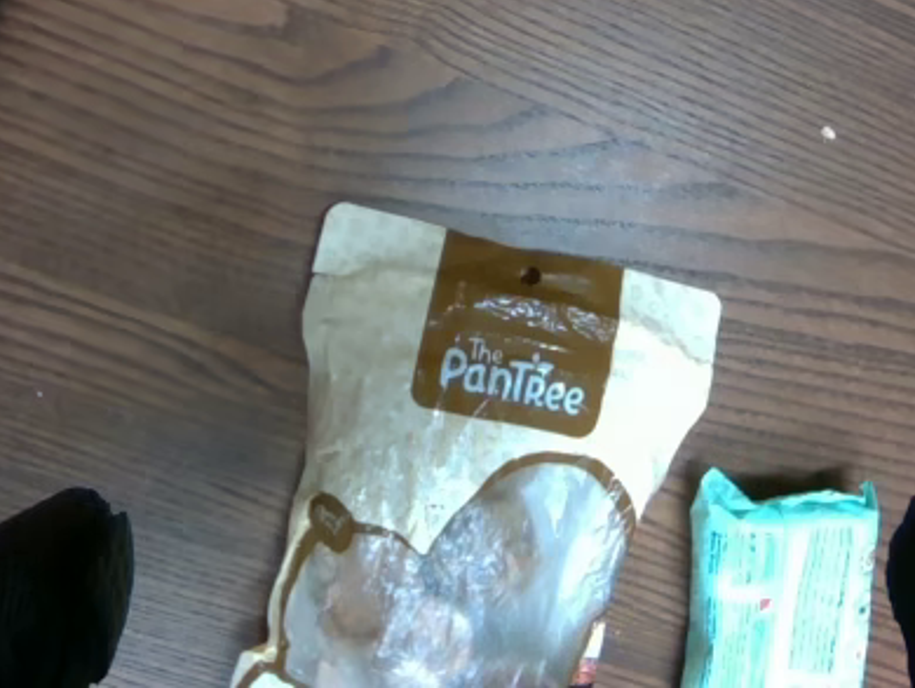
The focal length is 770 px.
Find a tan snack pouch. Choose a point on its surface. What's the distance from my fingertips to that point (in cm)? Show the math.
Where the fingertips would meet: pixel (479, 536), depth: about 9.5 cm
Tan snack pouch: pixel (496, 428), depth: about 26.7 cm
Forward = object depth - fingertip depth = 26.7 - 9.5 = 17.2 cm
Right of the fingertips: about 0.4 cm
Down from the fingertips: about 2.3 cm
Straight-line distance = sqrt(forward^2 + right^2 + down^2) = sqrt(17.2^2 + 0.4^2 + 2.3^2) = 17.4 cm
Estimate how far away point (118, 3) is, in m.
0.274
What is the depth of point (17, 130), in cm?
27.2
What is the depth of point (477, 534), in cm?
26.8
